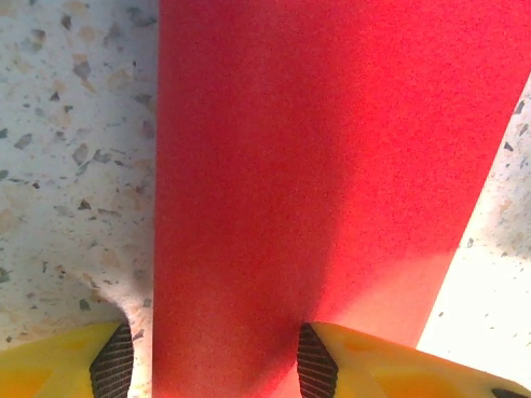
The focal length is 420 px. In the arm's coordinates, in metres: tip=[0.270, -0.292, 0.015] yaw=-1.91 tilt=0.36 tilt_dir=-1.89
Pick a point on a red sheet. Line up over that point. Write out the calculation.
Red sheet: pixel (345, 67)
Spot straight below the gripper: (213, 340)
Gap right in the image ≈ 0.026 m
Gap up in the image ≈ 0.057 m
Image right, in the arm's axes = (cos(yaw), sin(yaw)) = (cos(-1.91), sin(-1.91)) = (-0.333, -0.943)
Image up, in the arm's axes = (-sin(yaw), cos(yaw)) = (0.943, -0.333)
Move = gap right * image right + gap up * image up = 0.026 * (-0.333, -0.943) + 0.057 * (0.943, -0.333) = (0.045, -0.043) m
Goal = tip + move = (0.270, -0.292) + (0.045, -0.043) = (0.315, -0.335) m
Distance to move = sqrt(0.045^2 + (-0.043)^2) = 0.062 m
Lined up before the move (within 0.02 m)? 0.062 >= 0.02, so no
